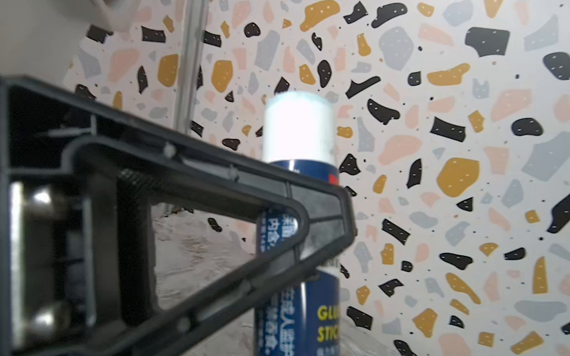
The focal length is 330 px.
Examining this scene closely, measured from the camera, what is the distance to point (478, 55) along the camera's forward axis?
48.8 centimetres

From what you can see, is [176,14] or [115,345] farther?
[176,14]

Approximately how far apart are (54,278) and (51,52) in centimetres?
7.5

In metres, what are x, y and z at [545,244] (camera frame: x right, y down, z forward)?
(0.391, 0.094, 0.470)

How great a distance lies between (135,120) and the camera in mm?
73

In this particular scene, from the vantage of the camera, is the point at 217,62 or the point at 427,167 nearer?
the point at 427,167

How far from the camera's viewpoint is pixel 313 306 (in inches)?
3.26

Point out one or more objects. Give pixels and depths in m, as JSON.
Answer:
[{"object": "blue-and-white plastic glue stick", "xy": [301, 335], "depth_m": 0.081}]

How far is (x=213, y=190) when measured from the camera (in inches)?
3.23

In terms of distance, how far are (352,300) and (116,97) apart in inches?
23.59

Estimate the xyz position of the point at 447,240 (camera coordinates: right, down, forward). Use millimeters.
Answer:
(277, 101, 542)

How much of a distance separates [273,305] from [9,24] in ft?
0.325

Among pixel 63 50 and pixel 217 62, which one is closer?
pixel 63 50

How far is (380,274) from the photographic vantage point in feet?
2.010

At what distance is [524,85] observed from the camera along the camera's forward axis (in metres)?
0.463

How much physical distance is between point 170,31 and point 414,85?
0.491 metres

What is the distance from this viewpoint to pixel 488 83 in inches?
19.11

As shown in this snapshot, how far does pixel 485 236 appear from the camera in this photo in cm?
51.1
